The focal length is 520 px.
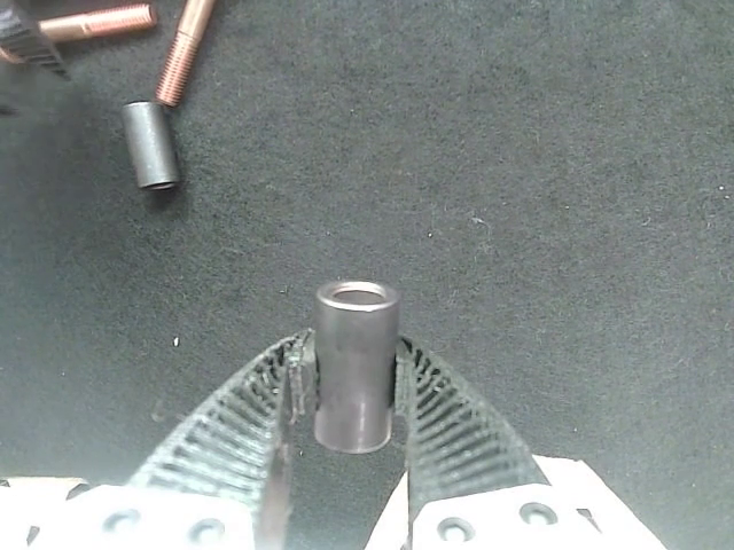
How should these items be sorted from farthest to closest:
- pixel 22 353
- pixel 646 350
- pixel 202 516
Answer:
1. pixel 22 353
2. pixel 646 350
3. pixel 202 516

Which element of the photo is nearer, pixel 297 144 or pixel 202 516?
pixel 202 516

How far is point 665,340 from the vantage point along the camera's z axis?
8.10 inches

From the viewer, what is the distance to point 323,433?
0.412ft

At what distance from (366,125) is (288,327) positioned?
0.093 meters

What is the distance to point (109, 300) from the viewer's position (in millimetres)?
240

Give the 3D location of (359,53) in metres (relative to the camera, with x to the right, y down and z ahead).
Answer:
(-0.008, -0.091, 0.213)

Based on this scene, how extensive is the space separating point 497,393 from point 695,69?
0.147m

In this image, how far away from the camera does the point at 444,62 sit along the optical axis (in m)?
0.209

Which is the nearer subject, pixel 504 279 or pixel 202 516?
pixel 202 516

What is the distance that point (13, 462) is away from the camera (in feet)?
0.839

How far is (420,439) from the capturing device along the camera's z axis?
0.097 metres

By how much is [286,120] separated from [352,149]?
0.031 metres

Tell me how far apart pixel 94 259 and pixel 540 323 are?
201 millimetres

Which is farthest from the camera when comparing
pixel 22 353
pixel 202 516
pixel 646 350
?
pixel 22 353

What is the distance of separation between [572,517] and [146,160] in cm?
20.6

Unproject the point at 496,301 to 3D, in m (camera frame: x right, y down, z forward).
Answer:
(0.048, 0.011, 0.214)

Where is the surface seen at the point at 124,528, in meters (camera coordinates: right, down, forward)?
(-0.036, 0.035, 0.072)

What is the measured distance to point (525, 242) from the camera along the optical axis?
210 mm

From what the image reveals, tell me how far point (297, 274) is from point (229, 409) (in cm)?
12.8

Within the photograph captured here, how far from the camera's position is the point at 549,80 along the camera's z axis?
0.203m

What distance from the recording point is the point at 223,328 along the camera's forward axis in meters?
0.233

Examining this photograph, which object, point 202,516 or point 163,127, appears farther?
point 163,127
